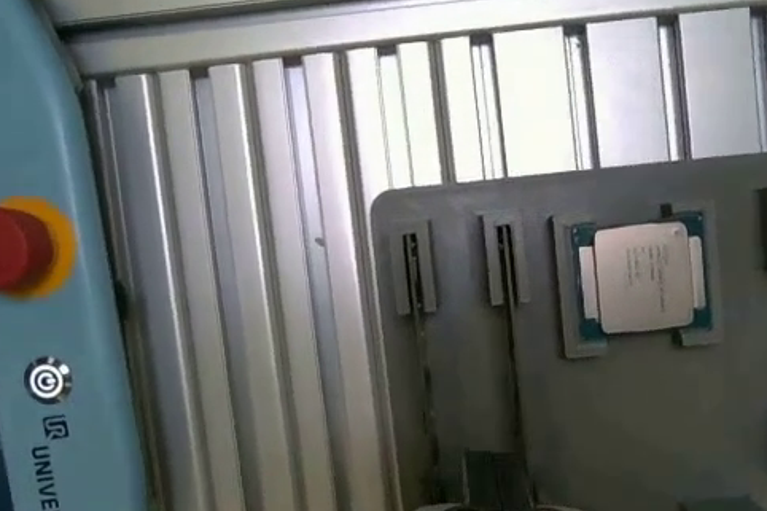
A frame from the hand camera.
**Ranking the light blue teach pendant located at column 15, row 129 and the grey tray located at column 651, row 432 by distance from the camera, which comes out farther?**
grey tray

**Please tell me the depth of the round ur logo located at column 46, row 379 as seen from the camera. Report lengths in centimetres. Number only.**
22.9

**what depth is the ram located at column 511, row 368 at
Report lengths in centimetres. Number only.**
26.1

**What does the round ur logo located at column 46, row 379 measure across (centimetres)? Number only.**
1.7

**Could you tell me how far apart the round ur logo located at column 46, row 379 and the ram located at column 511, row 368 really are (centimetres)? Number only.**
17.8

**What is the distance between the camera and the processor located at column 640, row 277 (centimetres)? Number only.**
24.7

